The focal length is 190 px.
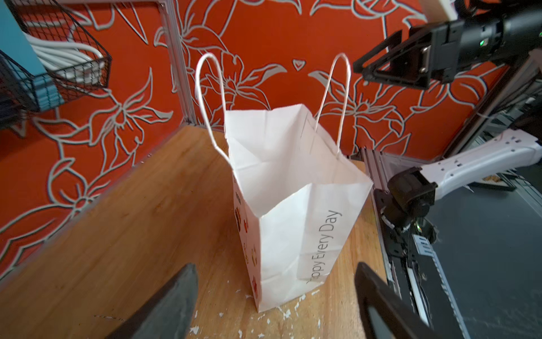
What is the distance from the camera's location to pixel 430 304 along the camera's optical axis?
371 mm

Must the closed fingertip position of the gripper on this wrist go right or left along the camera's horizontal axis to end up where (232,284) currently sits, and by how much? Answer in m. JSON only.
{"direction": "left", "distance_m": 0.082}

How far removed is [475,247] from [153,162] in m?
0.913

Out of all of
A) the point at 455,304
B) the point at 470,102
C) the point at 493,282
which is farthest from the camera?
the point at 470,102

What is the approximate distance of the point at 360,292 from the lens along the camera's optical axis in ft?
0.291

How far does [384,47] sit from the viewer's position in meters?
0.287

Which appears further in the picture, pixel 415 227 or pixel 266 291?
pixel 415 227

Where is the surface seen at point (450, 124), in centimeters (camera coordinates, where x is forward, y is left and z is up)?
(63.5, -59.0, 12.4)

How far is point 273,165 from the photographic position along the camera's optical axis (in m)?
0.373

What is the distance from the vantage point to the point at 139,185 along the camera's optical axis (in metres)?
0.529

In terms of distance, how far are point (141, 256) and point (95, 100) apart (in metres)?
0.371

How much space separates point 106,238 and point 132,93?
378 mm

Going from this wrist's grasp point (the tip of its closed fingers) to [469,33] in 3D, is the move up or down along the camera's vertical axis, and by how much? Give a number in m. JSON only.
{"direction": "up", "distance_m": 0.196}

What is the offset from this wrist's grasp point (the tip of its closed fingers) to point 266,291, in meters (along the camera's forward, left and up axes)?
(0.193, 0.011, -0.131)

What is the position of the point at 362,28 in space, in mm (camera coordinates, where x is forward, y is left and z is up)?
(536, -249, 360)

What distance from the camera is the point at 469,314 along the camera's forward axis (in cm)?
36.4

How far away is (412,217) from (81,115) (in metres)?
0.795

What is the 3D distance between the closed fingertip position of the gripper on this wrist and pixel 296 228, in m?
0.142

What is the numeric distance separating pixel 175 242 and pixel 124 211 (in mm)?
164

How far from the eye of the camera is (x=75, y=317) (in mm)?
319

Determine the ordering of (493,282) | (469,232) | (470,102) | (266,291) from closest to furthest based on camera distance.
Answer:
(266,291) < (493,282) < (469,232) < (470,102)

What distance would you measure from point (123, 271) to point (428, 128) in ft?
3.066

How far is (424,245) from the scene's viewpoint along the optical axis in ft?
1.520

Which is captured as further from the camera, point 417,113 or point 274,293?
point 417,113

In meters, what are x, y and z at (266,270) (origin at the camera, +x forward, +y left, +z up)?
(0.249, 0.010, -0.130)

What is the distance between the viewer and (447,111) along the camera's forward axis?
61.4cm

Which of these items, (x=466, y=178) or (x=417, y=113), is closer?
(x=466, y=178)
